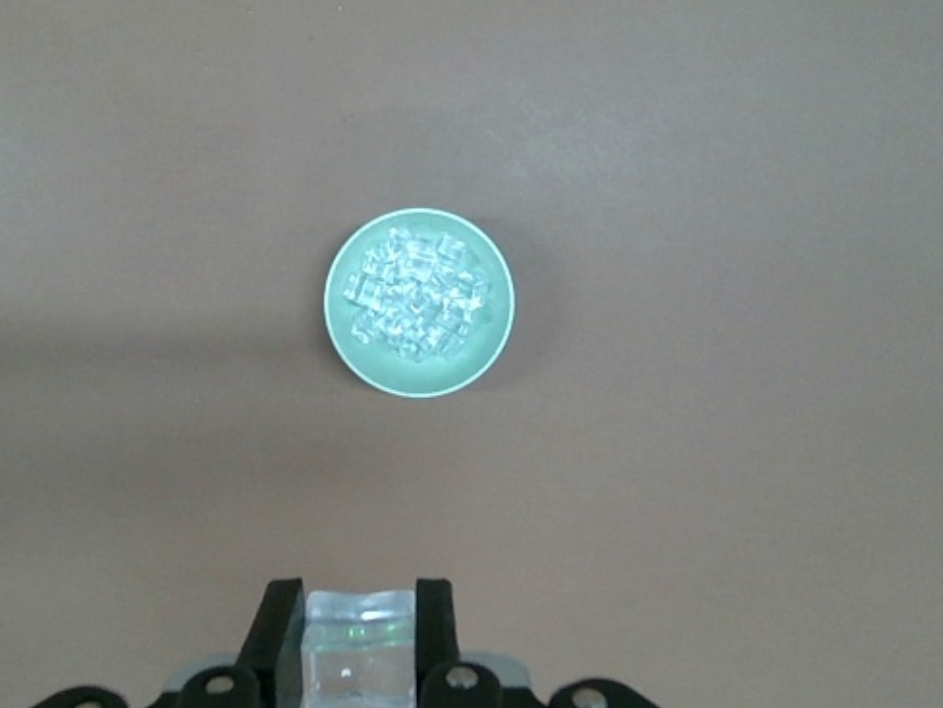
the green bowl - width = 13.6 centimeters
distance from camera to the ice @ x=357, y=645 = 15.0 centimeters
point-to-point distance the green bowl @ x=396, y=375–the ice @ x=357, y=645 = 41.0 centimeters
